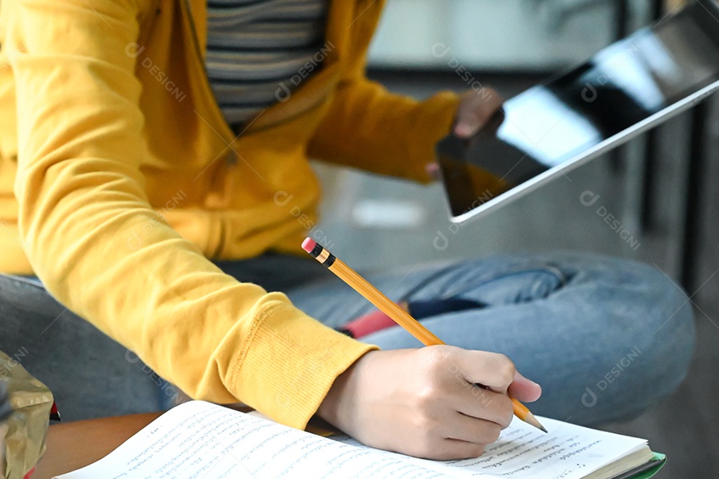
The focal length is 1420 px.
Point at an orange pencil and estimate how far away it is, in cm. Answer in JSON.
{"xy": [392, 311], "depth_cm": 70.9}
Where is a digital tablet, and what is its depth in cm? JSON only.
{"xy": [594, 108], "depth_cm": 95.8}
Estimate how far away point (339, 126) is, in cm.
116.5
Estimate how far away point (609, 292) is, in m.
0.913
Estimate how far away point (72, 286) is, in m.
0.755
